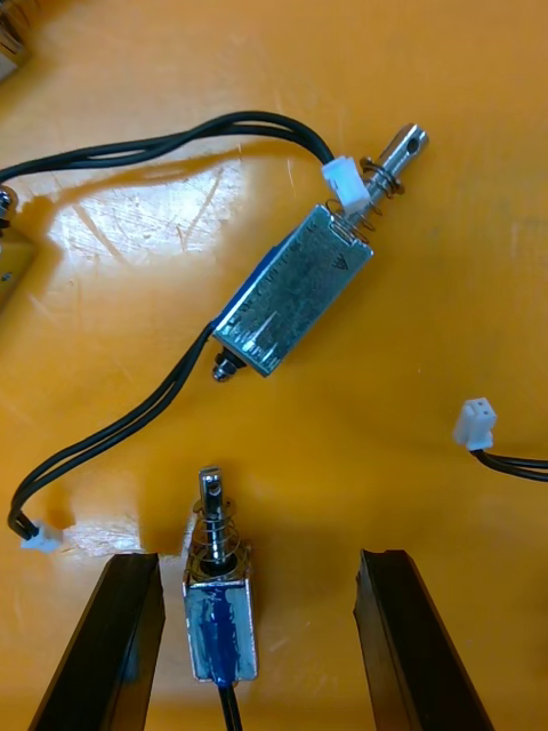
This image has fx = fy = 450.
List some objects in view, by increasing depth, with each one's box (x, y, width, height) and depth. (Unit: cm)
- white plastic connector: [453, 397, 44, 54]; 7.5 cm
- white plastic connector: [322, 156, 49, 59]; 7.5 cm
- small metal solenoid: [212, 123, 216, 260]; 7.9 cm
- small metal solenoid: [183, 467, 75, 221]; 9.9 cm
- white plastic connector: [21, 521, 42, 33]; 10.3 cm

